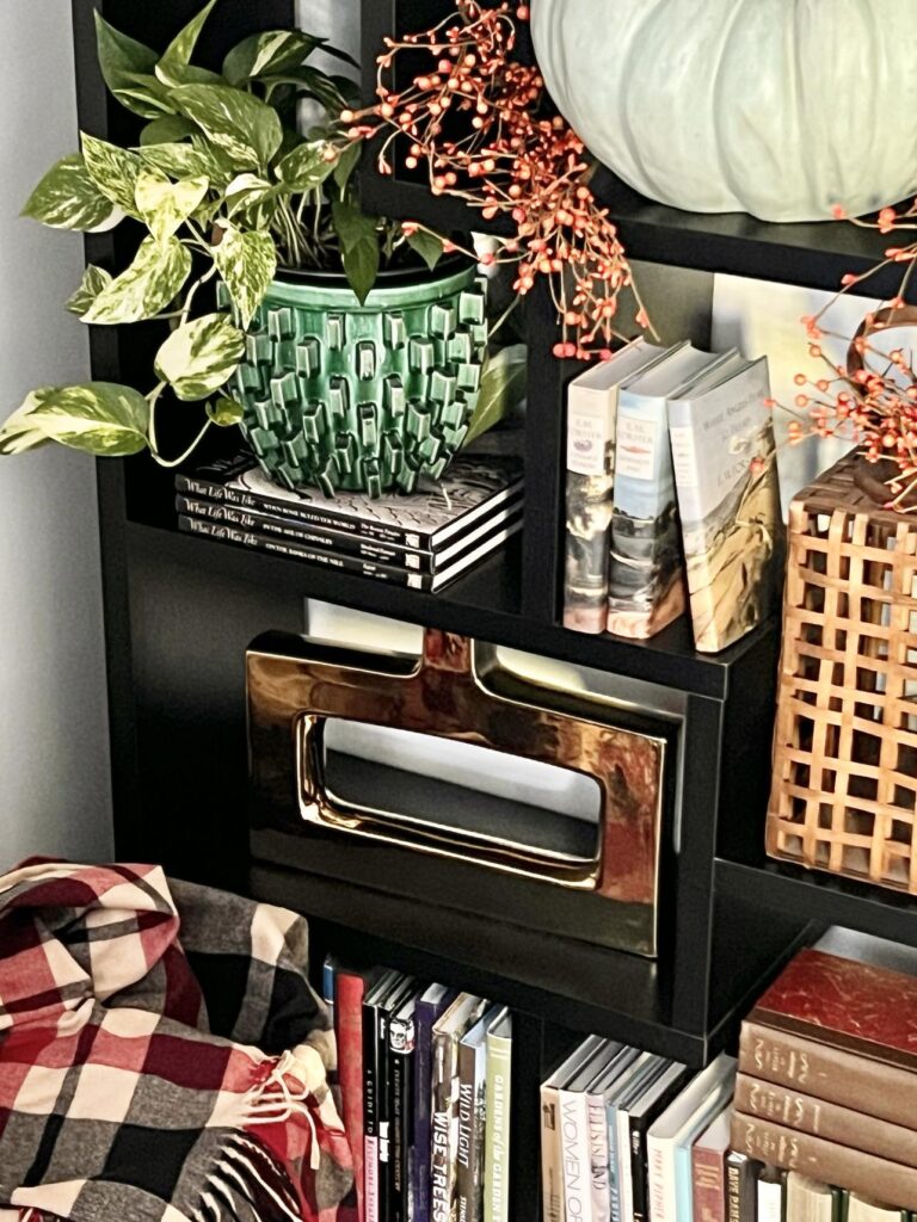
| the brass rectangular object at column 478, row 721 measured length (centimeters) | 45.6 |
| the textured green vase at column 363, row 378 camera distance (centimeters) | 282.7 |
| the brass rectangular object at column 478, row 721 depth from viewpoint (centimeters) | 300.7 |
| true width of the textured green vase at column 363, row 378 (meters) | 0.259 |
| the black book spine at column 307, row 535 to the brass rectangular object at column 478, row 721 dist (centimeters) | 27.4 |
